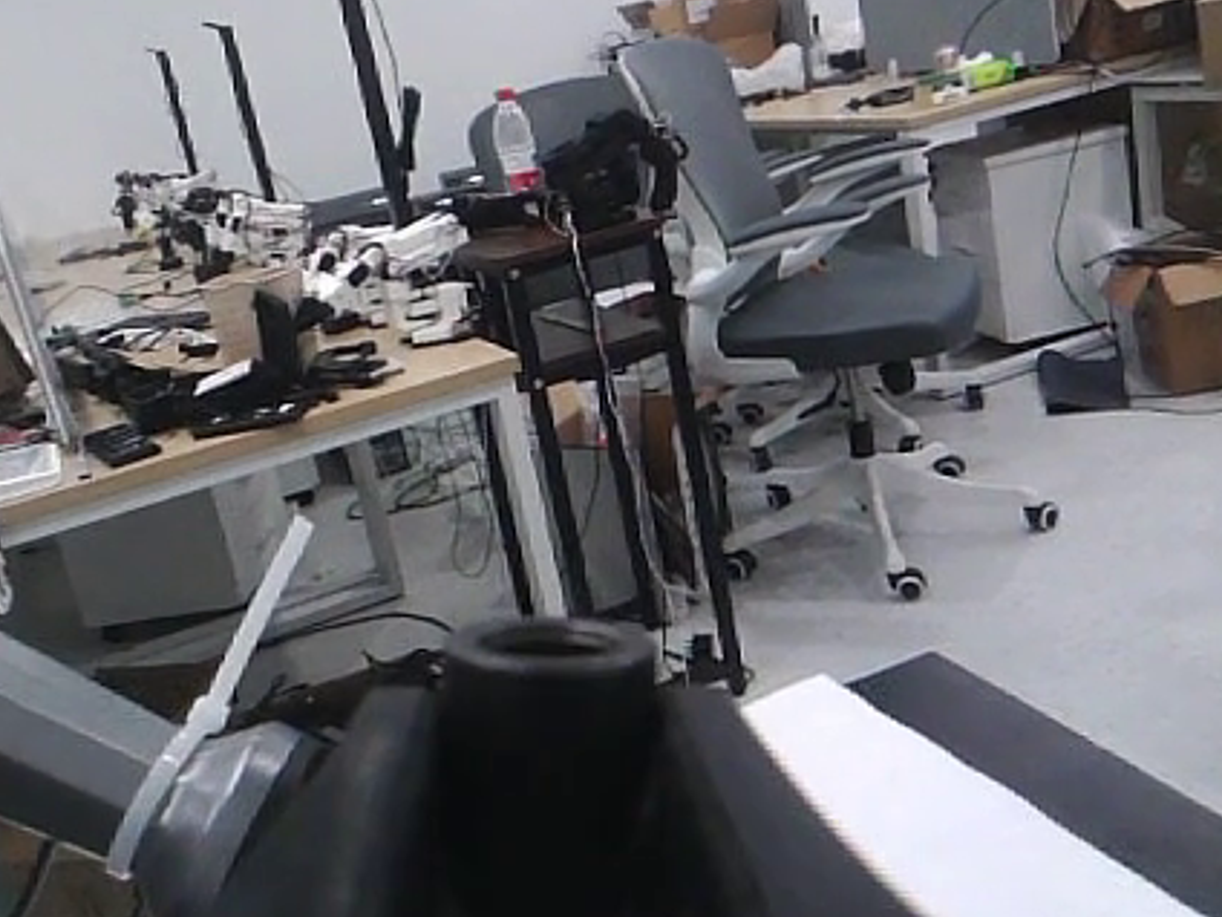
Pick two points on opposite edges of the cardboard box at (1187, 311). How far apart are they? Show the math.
Actual size ~ 30.6 cm
Opposite edges: (1186, 264), (1191, 394)
Size in the image = sqrt((1191 - 1186)**2 + (394 - 264)**2) = 130 px
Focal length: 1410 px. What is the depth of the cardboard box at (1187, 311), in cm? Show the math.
Depth = focal length * actual size / size in the image = 1410 * 30.6 / 130 = 331.9 cm
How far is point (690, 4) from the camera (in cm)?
461.5
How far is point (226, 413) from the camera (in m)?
1.91
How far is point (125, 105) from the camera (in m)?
4.13
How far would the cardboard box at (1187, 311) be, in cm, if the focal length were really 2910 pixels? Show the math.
Depth = focal length * actual size / size in the image = 2910 * 30.6 / 130 = 685.0 cm
